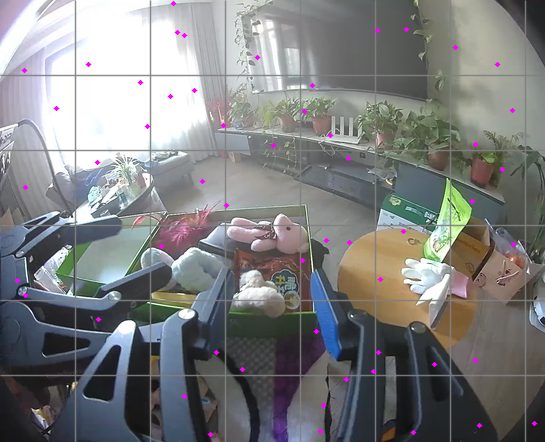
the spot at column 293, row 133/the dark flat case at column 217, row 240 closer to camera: the dark flat case at column 217, row 240
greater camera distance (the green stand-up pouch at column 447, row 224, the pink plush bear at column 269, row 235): the green stand-up pouch
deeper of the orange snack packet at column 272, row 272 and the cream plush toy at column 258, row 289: the orange snack packet
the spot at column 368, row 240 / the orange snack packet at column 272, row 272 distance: 36.9 cm
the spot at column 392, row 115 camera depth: 92.6 cm
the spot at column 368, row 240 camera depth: 52.8 cm
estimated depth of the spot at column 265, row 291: 19.3 cm
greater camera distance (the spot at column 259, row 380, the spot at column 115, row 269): the spot at column 115, row 269
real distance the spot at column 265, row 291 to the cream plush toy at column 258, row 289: 0.9 cm
